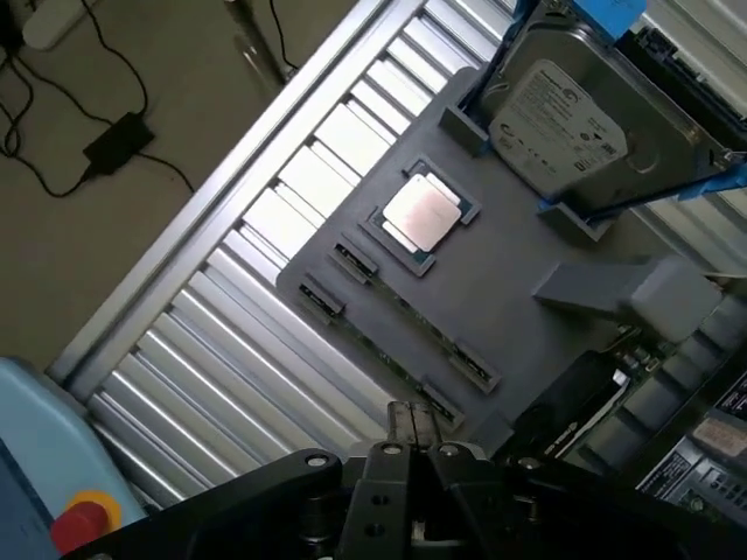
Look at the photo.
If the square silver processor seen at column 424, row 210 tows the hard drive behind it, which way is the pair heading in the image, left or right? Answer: left
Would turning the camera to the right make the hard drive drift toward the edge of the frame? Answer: no
